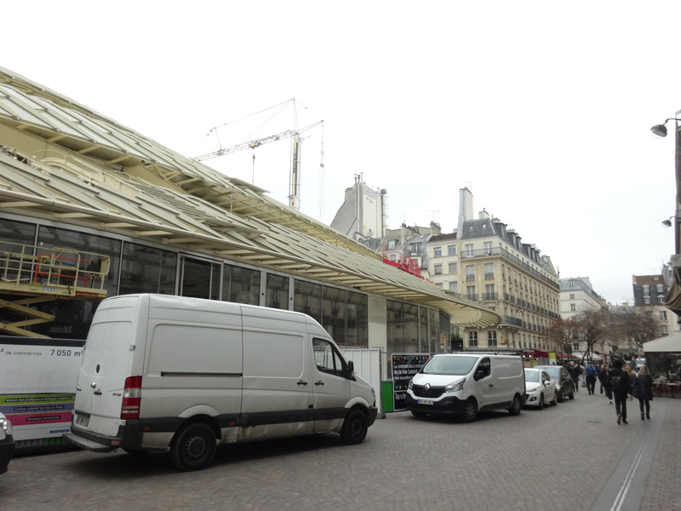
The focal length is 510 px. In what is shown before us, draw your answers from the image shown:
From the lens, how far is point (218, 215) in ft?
55.7

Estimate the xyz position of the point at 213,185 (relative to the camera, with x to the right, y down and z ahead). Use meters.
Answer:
(-5.28, -2.92, 21.27)

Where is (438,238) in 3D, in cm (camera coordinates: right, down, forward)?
(1326, -235, 6906)

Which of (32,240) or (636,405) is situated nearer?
(32,240)

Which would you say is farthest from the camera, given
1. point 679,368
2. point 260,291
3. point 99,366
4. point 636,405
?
point 679,368

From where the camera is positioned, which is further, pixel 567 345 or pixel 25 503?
pixel 567 345

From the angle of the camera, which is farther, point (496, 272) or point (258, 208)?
point (496, 272)

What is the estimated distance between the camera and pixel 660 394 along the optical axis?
28.2 metres

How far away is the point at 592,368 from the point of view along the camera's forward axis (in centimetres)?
2880

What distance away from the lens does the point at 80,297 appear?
11.4 m

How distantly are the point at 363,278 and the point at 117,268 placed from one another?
8.60 metres

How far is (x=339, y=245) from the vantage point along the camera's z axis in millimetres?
28969

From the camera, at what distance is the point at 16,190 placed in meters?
9.87

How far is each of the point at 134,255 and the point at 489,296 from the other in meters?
55.0

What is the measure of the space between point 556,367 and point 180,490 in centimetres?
2088

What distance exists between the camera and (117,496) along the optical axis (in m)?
6.07

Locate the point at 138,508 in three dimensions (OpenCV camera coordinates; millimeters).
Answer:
(-2208, 2766, 5594)

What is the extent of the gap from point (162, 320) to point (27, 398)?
9.86 feet

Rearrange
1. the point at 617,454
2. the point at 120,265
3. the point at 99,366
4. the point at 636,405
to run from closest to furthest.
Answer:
1. the point at 99,366
2. the point at 617,454
3. the point at 120,265
4. the point at 636,405

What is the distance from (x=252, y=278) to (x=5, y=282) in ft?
23.6

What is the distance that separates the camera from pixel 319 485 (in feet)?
22.5

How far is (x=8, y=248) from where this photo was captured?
10.5m

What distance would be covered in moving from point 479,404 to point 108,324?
424 inches
